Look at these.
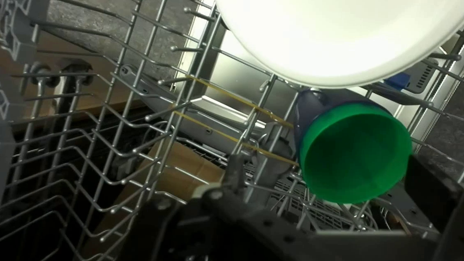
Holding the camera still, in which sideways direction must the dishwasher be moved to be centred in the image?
left
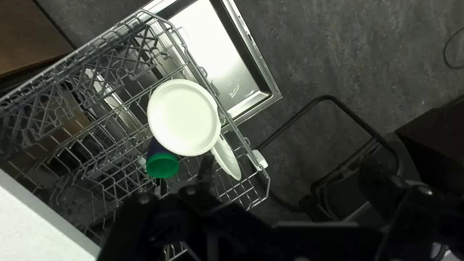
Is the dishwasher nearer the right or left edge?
left
